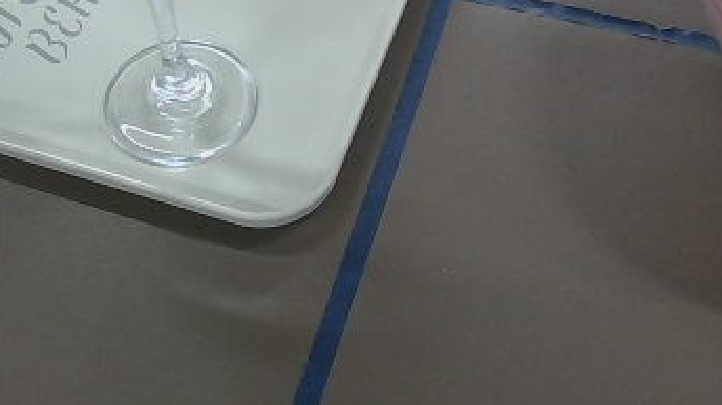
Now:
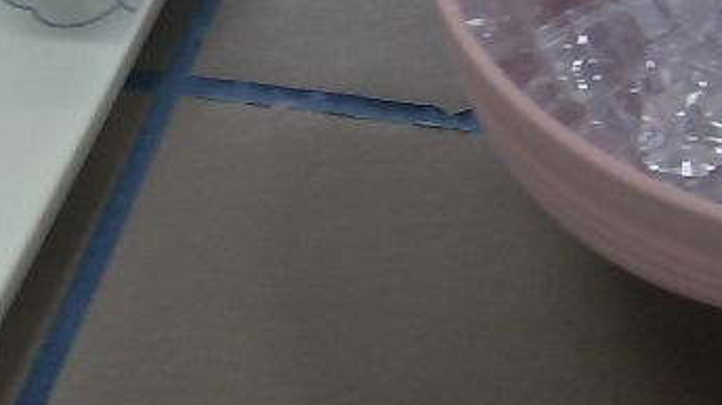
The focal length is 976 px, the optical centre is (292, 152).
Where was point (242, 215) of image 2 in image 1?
[513, 82]
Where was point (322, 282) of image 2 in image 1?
[577, 131]
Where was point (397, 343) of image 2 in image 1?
[635, 173]
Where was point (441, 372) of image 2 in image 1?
[667, 193]
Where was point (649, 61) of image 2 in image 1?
out of view
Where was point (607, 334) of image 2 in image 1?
out of view
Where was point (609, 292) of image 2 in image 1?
out of view
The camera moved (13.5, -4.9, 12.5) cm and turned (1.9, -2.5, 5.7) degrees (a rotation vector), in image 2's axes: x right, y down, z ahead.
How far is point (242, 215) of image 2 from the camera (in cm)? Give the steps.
In image 1: (513, 82)
Lens distortion: small
Without the rotation = (513, 82) rotated by (-1.9, 2.5, -5.7) degrees = (551, 90)
Shift in x = 551 - 242 = 309 px
Pixels from centre = 551 - 292 = 259 px
Depth = (focal length * move right - pixels from centre * move ahead) / shift = (976 * 13.5 - 259 * 12.5) / 309 = (13176 - 3237.5) / 309 = 9938.5 / 309 = 32.2 cm
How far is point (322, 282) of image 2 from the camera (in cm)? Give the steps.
In image 1: (577, 131)
Lens distortion: small
Without the rotation = (577, 131) rotated by (-1.9, 2.5, -5.7) degrees = (622, 133)
Shift in x = 622 - 322 = 300 px
Pixels from centre = 622 - 292 = 330 px
Depth = (focal length * move right - pixels from centre * move ahead) / shift = (976 * 13.5 - 330 * 12.5) / 300 = (13176 - 4125) / 300 = 9051 / 300 = 30.2 cm
